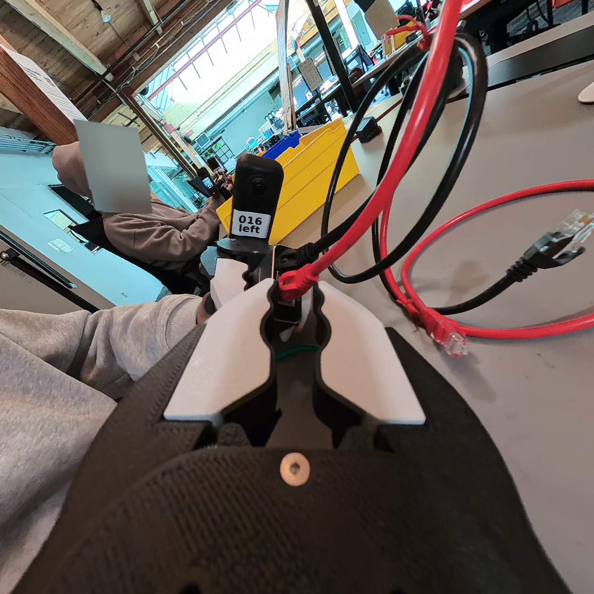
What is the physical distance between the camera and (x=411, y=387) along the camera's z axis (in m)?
0.072

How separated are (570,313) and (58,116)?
216.6cm

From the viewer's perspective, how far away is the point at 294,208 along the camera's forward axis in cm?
47.9

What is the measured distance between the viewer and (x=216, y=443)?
0.215ft

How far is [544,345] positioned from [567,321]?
0.016 metres

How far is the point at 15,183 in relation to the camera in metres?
3.587

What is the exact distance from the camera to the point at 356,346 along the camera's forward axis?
0.284ft

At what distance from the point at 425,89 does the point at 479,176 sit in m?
0.261

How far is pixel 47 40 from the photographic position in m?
3.453

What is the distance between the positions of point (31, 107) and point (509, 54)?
2122mm

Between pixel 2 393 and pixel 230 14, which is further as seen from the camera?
pixel 230 14

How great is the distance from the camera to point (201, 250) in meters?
1.069

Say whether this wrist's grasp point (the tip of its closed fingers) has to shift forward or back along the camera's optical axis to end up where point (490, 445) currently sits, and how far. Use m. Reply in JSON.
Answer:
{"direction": "back", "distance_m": 0.086}

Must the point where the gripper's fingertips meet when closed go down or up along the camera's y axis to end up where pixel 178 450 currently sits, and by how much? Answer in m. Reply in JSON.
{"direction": "down", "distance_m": 0.042}

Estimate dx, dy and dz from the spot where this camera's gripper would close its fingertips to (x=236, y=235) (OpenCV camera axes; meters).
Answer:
(-0.066, -0.061, 0.130)

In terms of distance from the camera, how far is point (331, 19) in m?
4.506

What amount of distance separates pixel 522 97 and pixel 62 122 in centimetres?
205.0

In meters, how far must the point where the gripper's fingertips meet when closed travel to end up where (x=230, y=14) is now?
7.350

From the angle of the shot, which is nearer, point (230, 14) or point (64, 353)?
point (64, 353)

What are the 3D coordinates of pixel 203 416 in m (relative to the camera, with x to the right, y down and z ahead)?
(-0.024, 0.031, 0.064)

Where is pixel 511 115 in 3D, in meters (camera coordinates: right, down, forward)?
(0.272, -0.231, 0.317)

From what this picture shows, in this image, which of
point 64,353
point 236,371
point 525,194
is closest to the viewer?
point 236,371

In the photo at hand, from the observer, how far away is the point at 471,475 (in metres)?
0.054

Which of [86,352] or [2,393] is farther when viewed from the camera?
[86,352]

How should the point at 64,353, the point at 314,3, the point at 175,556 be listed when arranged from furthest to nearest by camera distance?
1. the point at 314,3
2. the point at 64,353
3. the point at 175,556

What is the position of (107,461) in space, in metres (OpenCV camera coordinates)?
(-0.041, 0.036, 0.054)

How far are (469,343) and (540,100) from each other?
355 mm
